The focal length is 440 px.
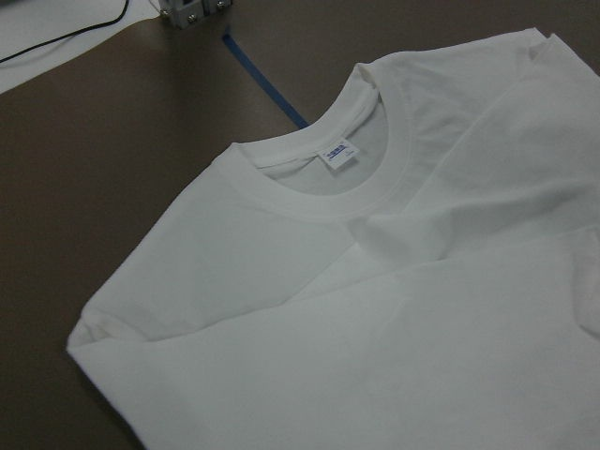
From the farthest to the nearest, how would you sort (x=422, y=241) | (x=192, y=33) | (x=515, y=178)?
(x=192, y=33)
(x=515, y=178)
(x=422, y=241)

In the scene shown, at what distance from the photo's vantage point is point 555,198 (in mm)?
380

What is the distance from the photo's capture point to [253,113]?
412mm

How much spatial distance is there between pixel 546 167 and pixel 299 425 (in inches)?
12.13

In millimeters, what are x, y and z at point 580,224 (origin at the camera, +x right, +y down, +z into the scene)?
(239, -3, 370)

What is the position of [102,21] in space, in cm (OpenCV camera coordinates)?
(-26.8, -28.0, 58.9)

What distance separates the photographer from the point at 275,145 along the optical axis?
39.8 centimetres

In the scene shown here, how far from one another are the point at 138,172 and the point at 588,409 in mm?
401

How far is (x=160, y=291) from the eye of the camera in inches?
13.55

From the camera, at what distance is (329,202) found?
378 mm

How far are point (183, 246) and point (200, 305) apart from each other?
0.171ft

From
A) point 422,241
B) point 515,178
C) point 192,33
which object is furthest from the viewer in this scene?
point 192,33

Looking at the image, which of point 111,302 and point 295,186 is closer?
point 111,302

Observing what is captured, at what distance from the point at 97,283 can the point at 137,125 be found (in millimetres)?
151

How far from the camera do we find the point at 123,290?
1.128 ft

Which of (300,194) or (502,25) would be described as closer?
(300,194)

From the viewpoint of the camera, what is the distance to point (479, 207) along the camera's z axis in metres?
0.376

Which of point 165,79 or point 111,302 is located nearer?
point 111,302

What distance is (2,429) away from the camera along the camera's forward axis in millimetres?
304

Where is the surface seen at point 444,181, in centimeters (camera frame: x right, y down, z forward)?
(12.9, -4.1, 38.9)

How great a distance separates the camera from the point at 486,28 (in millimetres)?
463

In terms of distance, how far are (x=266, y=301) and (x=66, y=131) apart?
0.244 meters

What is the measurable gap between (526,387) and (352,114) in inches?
10.66
